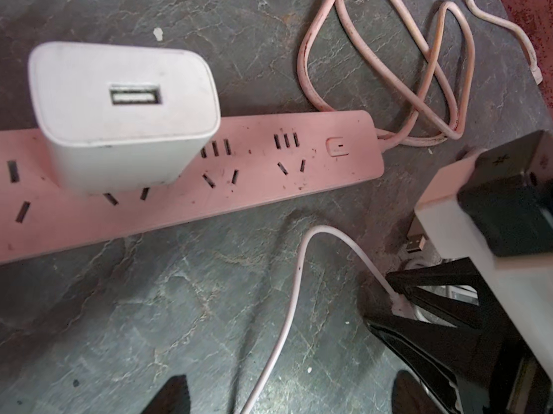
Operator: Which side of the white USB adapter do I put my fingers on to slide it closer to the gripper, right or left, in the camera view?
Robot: left
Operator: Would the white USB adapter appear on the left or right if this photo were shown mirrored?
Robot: right
